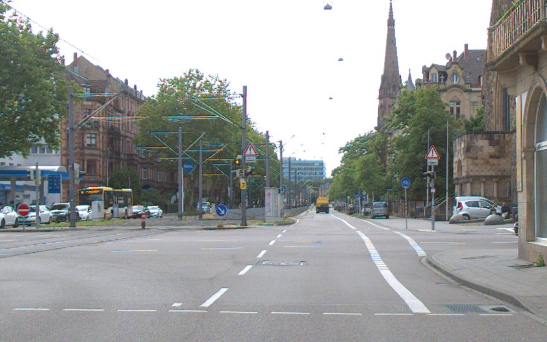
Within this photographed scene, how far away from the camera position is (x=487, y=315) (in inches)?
464

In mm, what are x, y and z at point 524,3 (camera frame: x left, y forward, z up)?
(-5412, 19018, 3452)

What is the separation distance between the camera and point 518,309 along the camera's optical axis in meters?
12.5

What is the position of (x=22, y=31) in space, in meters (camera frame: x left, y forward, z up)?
(20.76, 76.08, 11.01)

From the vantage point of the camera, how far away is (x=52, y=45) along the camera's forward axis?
81909mm

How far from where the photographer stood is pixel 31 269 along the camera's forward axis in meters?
19.5

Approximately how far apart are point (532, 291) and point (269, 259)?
1051cm

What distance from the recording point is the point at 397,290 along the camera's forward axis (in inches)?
611

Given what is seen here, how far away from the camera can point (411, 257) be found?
24.8 m

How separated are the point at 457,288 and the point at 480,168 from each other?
5667cm

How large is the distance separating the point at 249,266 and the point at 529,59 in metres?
7.94

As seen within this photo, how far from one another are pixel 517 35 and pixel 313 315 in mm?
10414

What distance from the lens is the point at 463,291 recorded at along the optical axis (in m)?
15.5

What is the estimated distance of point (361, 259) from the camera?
78.1 ft

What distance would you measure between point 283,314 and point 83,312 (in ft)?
8.54

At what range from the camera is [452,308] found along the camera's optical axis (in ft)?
41.7

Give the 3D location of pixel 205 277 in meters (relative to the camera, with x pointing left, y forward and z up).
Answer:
(1.33, 17.72, -2.00)
